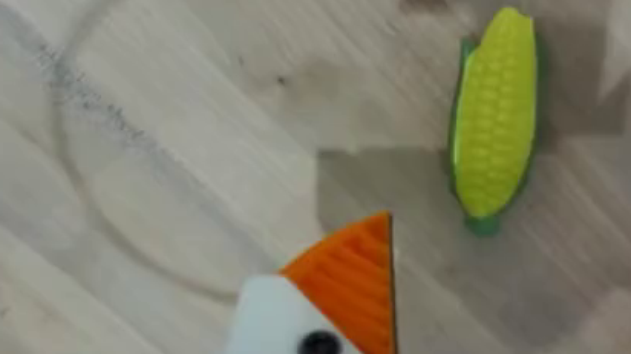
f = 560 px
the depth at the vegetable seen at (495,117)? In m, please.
0.231 m

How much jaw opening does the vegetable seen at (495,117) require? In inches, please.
1.4 in

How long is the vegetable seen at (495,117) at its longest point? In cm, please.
9.6 cm

